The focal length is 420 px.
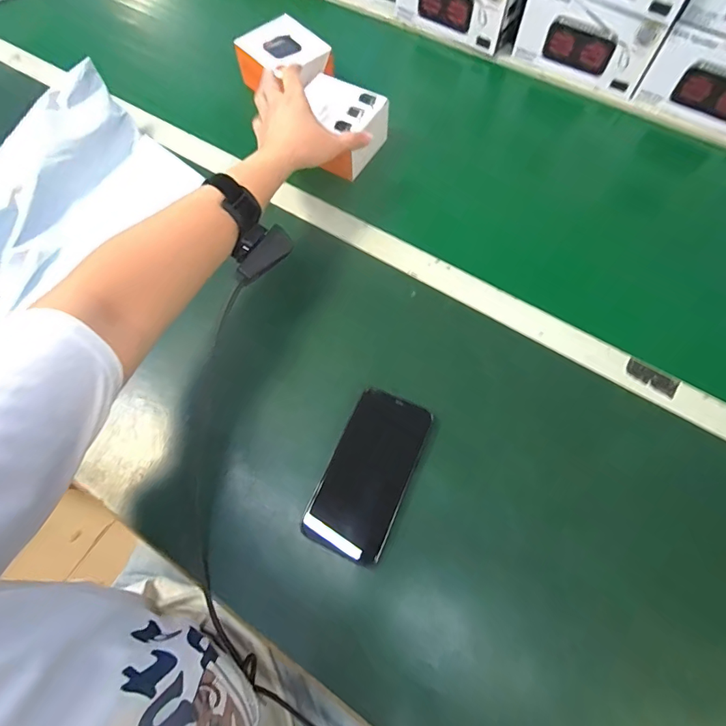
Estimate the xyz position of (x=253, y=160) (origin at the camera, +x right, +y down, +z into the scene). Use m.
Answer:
(-0.112, -0.207, 0.435)

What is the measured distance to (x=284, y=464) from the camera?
43.4 centimetres

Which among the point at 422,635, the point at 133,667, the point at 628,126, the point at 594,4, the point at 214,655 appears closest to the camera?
the point at 133,667

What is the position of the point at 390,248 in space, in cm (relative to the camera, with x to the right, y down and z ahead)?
(3.4, -14.3, 53.1)

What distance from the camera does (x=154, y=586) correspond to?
49.0cm

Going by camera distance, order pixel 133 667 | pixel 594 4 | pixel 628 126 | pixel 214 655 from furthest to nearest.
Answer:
pixel 628 126 → pixel 594 4 → pixel 214 655 → pixel 133 667

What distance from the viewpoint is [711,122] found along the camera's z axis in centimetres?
59.1

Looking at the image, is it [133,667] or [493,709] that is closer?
[133,667]

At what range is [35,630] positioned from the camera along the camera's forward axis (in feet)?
0.695

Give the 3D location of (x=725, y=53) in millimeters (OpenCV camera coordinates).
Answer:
(455, -388, 533)

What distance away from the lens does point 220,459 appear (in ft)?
1.426

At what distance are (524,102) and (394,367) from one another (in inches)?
21.99

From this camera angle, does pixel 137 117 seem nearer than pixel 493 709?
No

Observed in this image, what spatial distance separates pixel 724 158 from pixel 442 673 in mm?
762

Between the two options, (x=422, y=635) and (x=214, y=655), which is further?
(x=422, y=635)

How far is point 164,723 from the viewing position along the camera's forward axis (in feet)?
0.796

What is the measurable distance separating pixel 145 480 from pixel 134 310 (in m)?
0.177

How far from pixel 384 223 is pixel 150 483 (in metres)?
0.755

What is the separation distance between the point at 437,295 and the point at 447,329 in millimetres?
47

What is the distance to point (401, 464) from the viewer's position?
0.415m

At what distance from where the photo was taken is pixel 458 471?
1.377 ft

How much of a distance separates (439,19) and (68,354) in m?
0.746

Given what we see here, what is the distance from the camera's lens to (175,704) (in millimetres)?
257
